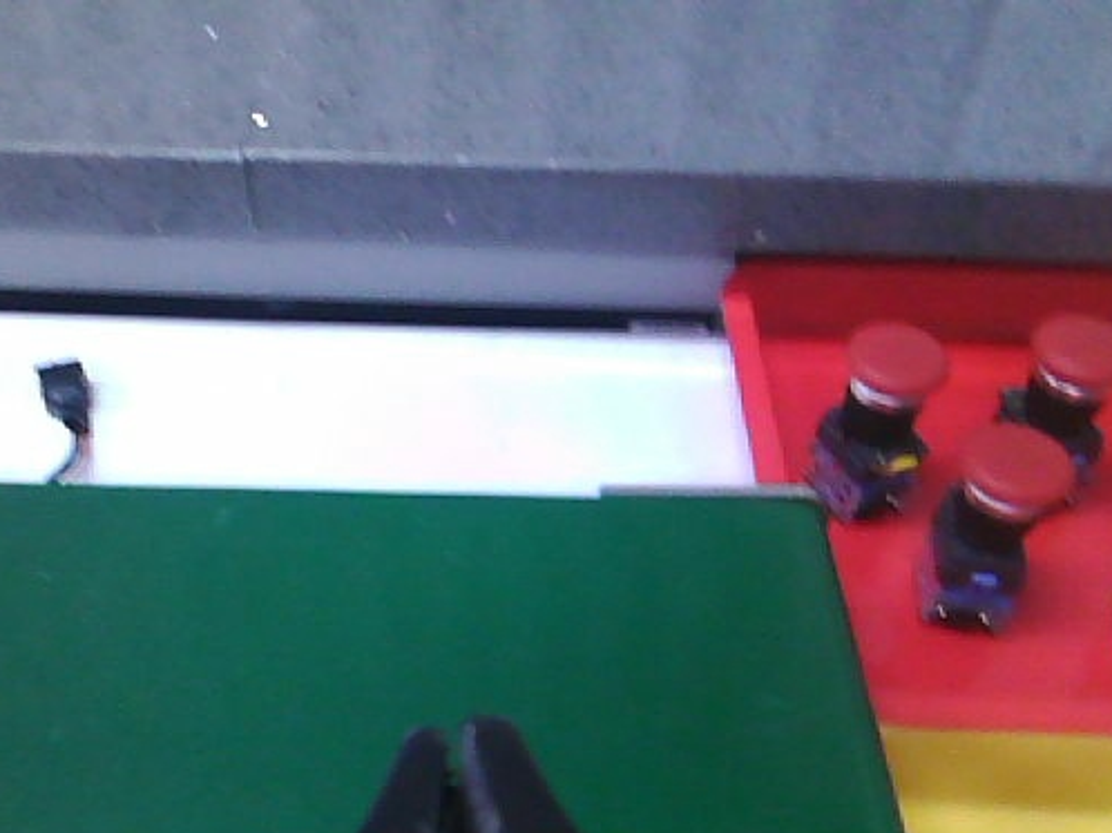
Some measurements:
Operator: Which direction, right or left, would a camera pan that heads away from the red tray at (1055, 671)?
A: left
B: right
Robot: A
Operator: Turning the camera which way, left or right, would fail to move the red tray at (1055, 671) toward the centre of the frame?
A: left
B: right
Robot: A
